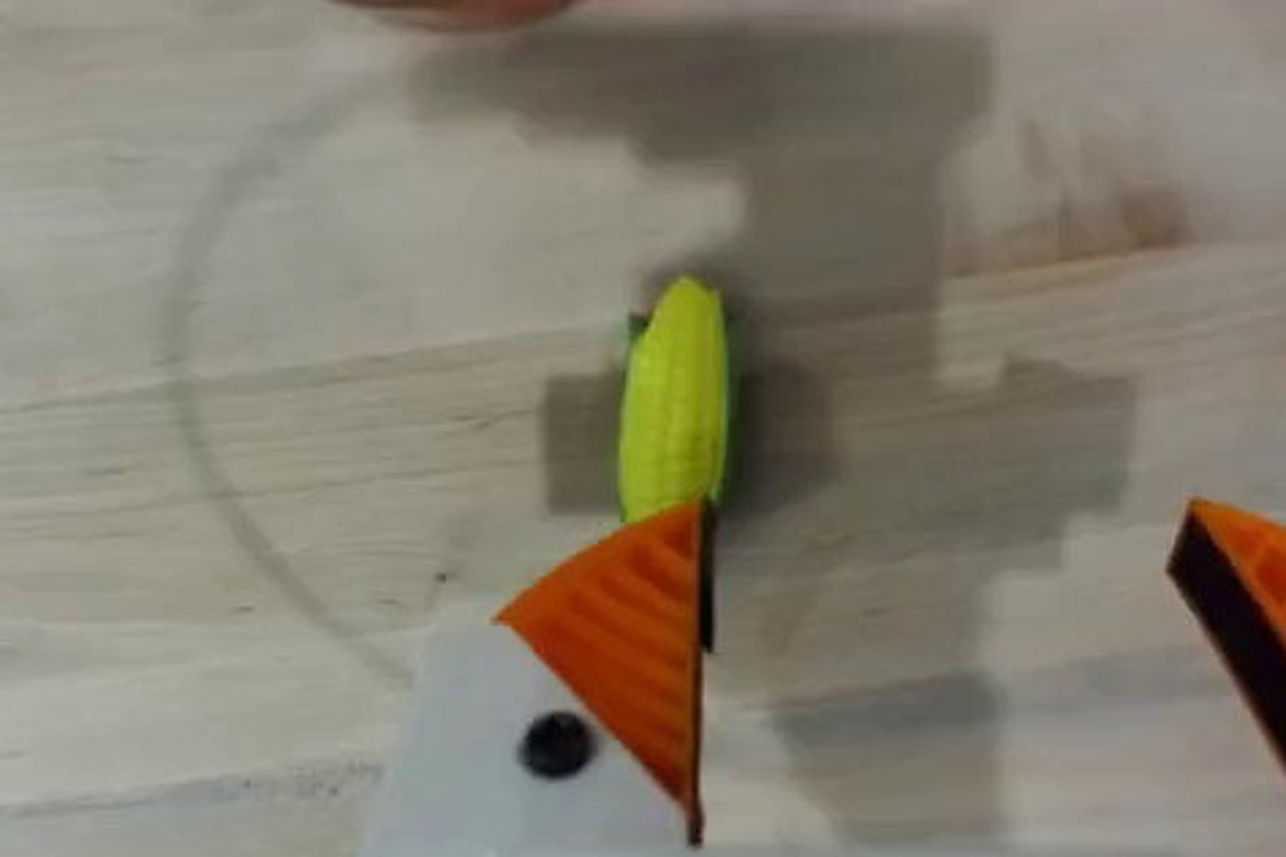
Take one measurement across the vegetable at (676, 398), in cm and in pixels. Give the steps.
Real size ≈ 3.3 cm
Edge pixels: (621, 398), (732, 398)
Apparent size = 732 − 621 = 111 px
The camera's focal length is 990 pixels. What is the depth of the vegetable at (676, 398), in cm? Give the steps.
Distance from the camera = focal length × real size ÷ apparent size = 990 × 3.3 ÷ 111 = 29.4 cm
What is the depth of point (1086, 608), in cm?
33.7
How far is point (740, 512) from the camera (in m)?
0.326
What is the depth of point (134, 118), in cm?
29.1
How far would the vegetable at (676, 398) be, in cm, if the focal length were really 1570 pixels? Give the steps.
Distance from the camera = focal length × real size ÷ apparent size = 1570 × 3.3 ÷ 111 = 46.7 cm
